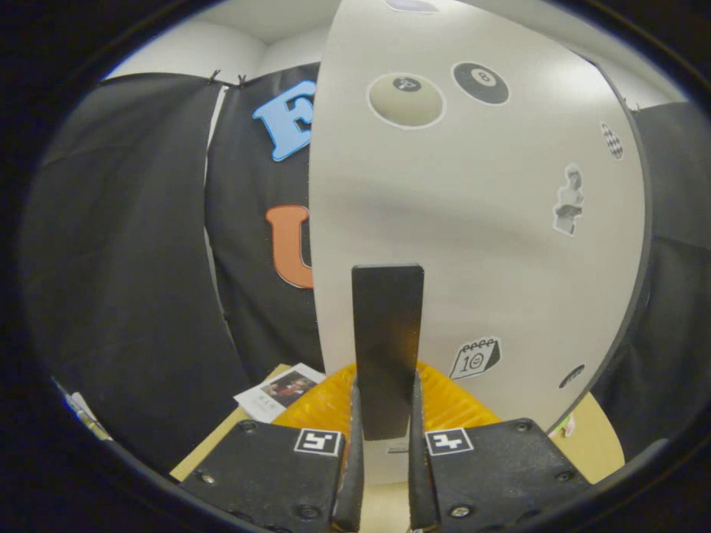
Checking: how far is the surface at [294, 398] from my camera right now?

The camera is separated from the surface at [294, 398] by 0.528m.

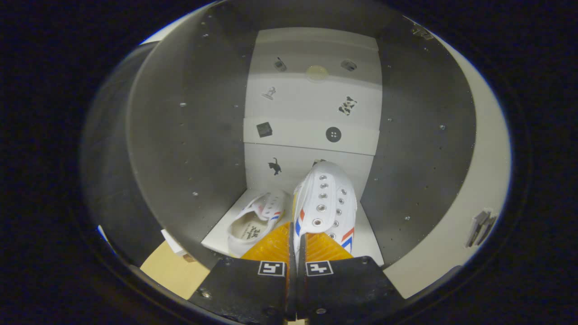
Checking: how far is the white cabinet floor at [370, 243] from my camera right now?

The camera is separated from the white cabinet floor at [370, 243] by 0.233m.

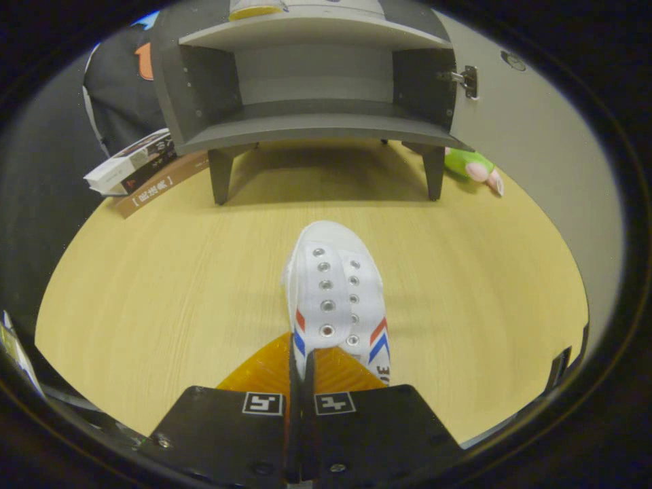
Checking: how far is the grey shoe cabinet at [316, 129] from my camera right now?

The camera is separated from the grey shoe cabinet at [316, 129] by 0.211m.

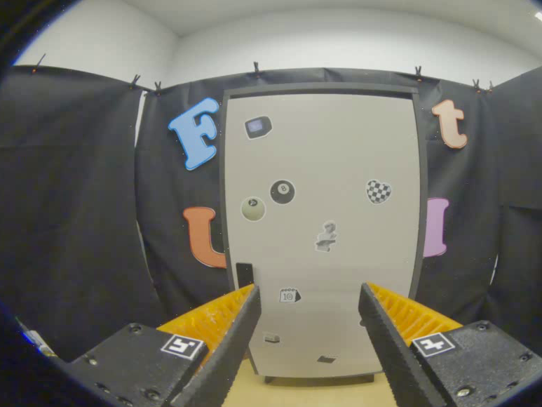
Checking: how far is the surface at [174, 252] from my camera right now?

The camera is separated from the surface at [174, 252] by 0.992m.

